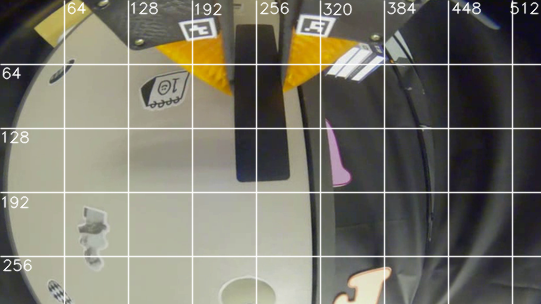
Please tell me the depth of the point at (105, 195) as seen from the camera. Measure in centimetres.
approximately 13.4cm
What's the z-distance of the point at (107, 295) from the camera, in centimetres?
approximately 10.8cm
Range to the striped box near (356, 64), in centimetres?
approximately 47.8cm
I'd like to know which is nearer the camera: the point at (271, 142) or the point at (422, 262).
the point at (271, 142)
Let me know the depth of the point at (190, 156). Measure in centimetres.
approximately 14.6cm
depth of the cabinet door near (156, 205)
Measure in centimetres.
approximately 13.6cm
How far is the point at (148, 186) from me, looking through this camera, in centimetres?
approximately 13.9cm
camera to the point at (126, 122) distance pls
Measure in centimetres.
approximately 15.0cm
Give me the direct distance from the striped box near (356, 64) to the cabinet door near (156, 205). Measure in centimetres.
approximately 54.9cm
